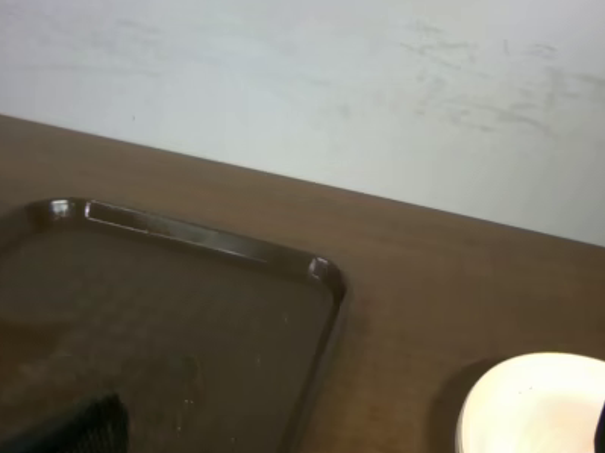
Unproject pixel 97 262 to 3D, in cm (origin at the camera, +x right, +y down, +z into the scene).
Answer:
(-16.8, 3.1, 43.0)

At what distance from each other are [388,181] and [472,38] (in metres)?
0.193

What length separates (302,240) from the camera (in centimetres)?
50.9

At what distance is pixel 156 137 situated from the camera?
670 mm

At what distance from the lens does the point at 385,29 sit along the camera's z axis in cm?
54.8

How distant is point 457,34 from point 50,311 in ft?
1.547

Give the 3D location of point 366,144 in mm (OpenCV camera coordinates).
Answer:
(81, -101, 609)

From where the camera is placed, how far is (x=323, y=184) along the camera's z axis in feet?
2.114

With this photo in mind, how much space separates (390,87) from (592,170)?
263 mm

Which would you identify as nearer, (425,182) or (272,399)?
(272,399)

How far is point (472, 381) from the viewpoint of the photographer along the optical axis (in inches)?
13.94

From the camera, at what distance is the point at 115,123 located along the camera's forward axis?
2.212ft

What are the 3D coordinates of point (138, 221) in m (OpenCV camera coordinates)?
(-0.152, -0.004, 0.484)

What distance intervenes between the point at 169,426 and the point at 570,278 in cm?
43.2

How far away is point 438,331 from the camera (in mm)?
401

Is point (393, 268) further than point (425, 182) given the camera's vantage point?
No

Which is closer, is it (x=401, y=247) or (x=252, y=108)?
(x=401, y=247)

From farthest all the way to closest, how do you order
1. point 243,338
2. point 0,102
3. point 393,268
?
1. point 0,102
2. point 393,268
3. point 243,338

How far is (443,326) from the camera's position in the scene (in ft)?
1.338

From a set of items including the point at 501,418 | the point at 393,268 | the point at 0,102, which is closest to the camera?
the point at 501,418

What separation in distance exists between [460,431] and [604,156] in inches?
16.75

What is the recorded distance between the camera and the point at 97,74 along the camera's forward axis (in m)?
0.651

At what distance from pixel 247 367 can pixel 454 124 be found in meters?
0.386
